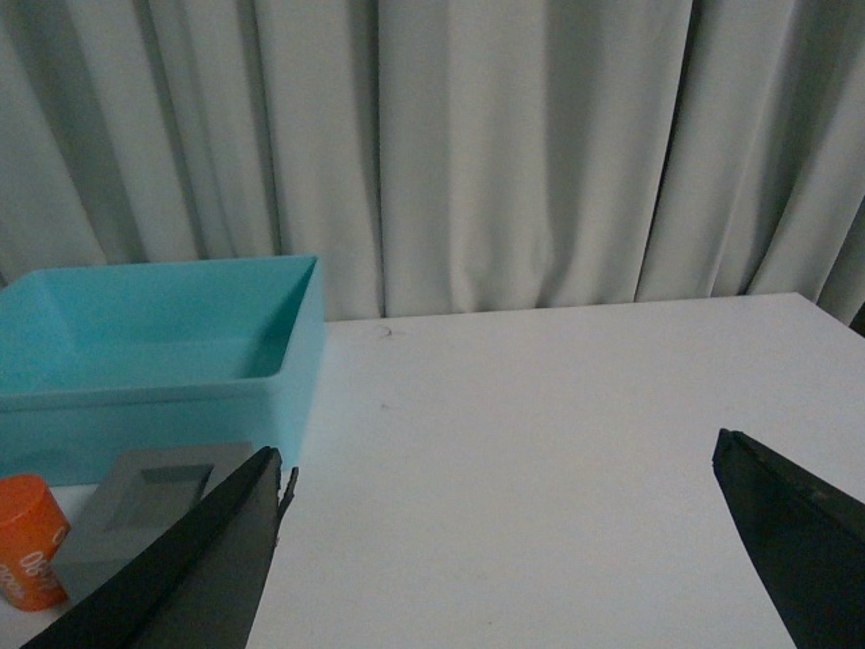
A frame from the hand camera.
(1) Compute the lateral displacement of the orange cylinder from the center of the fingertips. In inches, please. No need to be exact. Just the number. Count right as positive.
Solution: -10
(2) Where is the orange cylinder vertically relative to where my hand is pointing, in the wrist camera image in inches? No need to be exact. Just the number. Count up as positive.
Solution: -8
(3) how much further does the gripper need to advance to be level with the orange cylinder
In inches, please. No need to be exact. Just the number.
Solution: 6
